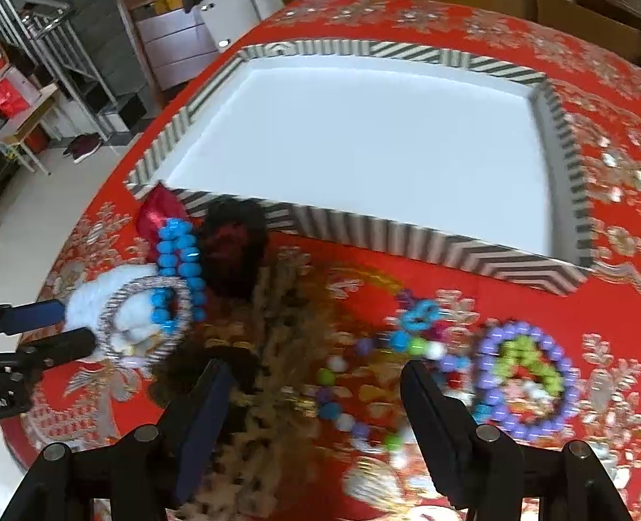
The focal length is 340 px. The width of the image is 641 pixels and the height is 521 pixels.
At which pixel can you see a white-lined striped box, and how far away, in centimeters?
(573, 179), 18.1 centimeters

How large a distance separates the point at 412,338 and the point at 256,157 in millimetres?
191

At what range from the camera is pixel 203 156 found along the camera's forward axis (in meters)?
0.280

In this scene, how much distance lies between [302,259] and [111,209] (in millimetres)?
206

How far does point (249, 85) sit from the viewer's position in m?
0.333

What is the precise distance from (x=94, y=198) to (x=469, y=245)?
1.133 feet

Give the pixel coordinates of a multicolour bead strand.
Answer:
[340,401]

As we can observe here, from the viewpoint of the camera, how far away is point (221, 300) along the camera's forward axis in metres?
0.200

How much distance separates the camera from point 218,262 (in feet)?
0.629

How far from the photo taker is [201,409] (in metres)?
0.081

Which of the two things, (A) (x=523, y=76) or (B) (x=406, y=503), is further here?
(A) (x=523, y=76)

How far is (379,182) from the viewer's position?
0.763ft

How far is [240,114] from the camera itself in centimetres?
30.4

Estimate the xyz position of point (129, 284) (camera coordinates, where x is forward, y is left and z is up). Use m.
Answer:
(0.178, 0.114, -0.013)

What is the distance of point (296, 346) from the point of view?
0.168 meters

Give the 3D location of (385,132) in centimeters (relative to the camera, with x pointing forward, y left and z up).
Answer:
(25.9, -5.4, 10.6)

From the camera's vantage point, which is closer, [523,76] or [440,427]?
[440,427]

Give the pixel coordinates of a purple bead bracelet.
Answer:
(525, 380)

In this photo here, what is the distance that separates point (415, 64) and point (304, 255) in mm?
237

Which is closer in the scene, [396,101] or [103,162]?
[396,101]
